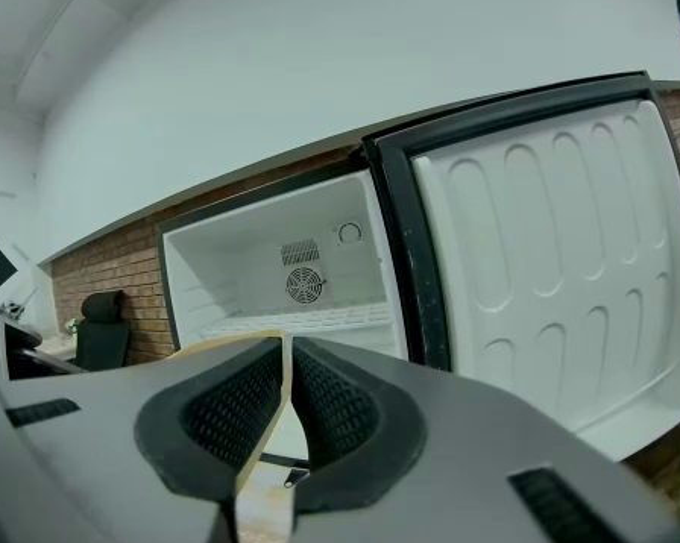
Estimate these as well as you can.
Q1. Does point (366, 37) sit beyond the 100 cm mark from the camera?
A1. no

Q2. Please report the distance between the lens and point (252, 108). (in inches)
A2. ~22.9 in

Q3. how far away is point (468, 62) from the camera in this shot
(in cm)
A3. ~48.0 cm

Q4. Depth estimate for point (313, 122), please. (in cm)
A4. ~56.7 cm

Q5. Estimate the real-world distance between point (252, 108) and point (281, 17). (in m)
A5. ~0.425 m

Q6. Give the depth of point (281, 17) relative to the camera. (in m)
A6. ~0.512 m

